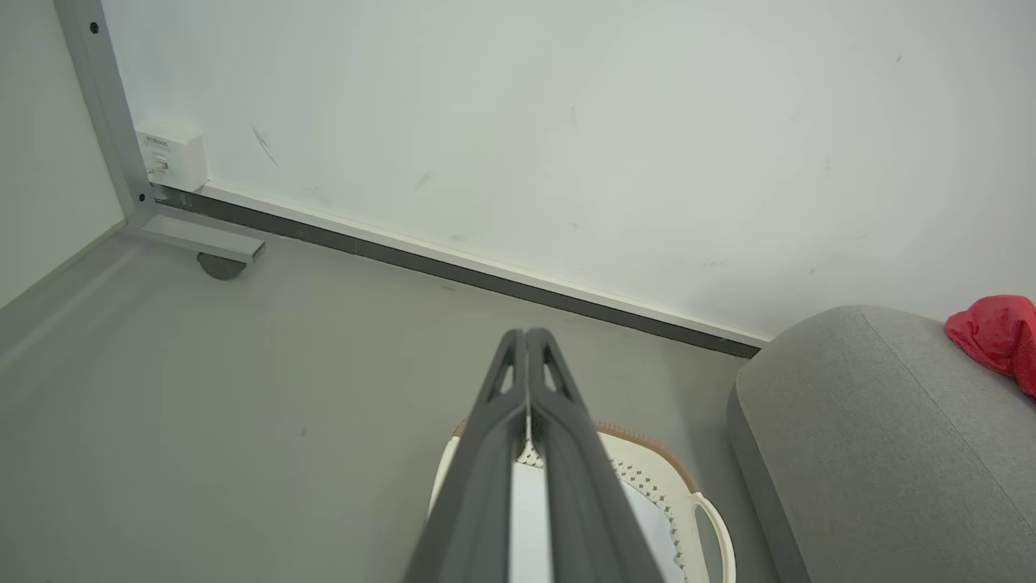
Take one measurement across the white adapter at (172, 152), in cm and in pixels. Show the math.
Actual size ≈ 10.6 cm
Endpoints: (167, 122), (179, 189)
Size in pixels = √((179 - 167)² + (189 - 122)²) = 68 px
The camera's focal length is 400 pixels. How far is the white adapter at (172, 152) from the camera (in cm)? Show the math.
Depth = focal length · actual size / size in pixels = 400 · 10.6 / 68 = 62.4 cm
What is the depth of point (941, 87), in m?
0.547
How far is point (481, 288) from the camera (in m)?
0.832
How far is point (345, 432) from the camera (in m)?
0.533
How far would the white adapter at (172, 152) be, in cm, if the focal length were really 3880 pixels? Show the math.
Depth = focal length · actual size / size in pixels = 3880 · 10.6 / 68 = 604.8 cm
